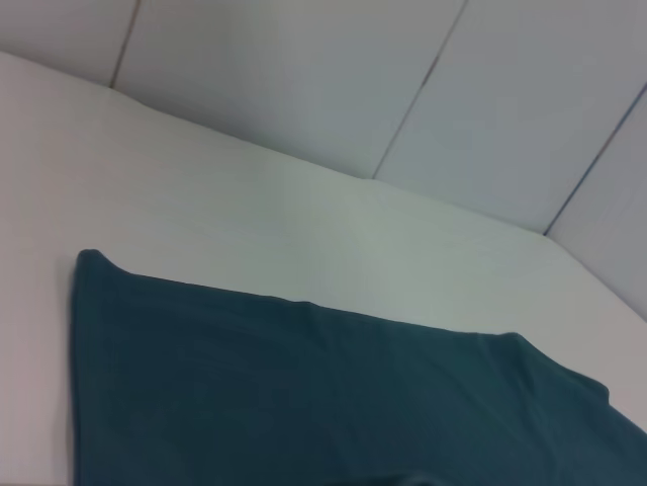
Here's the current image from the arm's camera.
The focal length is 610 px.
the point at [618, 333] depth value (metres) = 0.825
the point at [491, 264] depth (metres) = 0.841
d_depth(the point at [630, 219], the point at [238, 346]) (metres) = 0.565
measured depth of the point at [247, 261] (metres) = 0.546
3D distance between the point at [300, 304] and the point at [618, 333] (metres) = 0.523
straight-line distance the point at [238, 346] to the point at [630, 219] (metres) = 0.800
